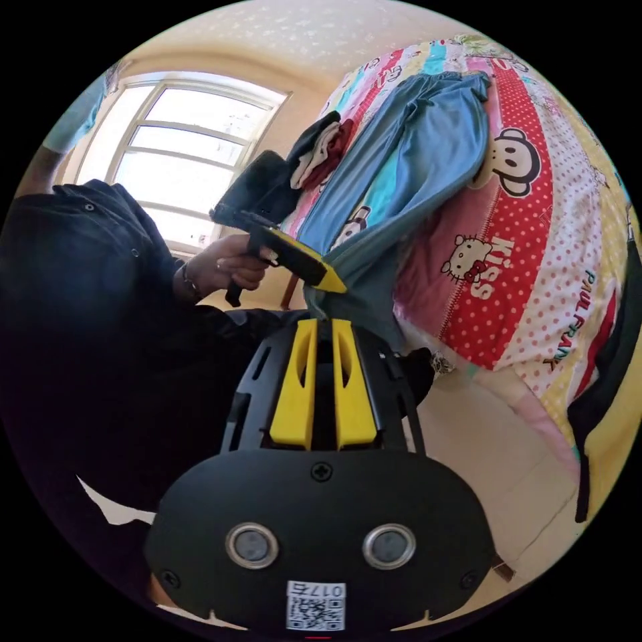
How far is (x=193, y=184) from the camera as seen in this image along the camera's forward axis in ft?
3.321

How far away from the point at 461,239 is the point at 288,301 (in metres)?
1.773

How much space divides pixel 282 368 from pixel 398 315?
0.277 meters

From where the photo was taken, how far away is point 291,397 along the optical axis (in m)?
0.071

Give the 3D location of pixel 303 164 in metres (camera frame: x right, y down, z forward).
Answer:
(-0.063, -0.574, 0.504)

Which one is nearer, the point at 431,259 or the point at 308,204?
the point at 431,259

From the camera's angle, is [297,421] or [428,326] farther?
[428,326]

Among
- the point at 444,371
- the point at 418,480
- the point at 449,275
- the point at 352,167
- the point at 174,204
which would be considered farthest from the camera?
the point at 174,204

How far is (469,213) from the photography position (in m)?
0.195

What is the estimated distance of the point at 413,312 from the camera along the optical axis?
28.1cm

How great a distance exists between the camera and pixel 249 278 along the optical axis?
0.708ft

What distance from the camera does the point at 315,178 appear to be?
56.1 centimetres

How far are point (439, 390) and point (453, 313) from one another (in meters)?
0.550

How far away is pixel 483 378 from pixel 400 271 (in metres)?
0.210

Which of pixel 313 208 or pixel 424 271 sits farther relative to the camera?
pixel 313 208

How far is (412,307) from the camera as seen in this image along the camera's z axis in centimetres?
28.1

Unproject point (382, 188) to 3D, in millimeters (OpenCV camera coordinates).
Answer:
(139, -317, 343)

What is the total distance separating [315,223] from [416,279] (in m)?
0.395

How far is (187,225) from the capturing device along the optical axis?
3.821ft

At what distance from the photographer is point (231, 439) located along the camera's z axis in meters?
0.056

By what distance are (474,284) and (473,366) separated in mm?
110

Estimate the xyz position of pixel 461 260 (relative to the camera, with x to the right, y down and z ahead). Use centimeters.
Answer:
(19.7, -9.5, 20.9)

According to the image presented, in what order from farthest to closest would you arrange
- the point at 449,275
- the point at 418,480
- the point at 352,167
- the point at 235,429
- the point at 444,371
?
the point at 444,371 → the point at 352,167 → the point at 449,275 → the point at 235,429 → the point at 418,480
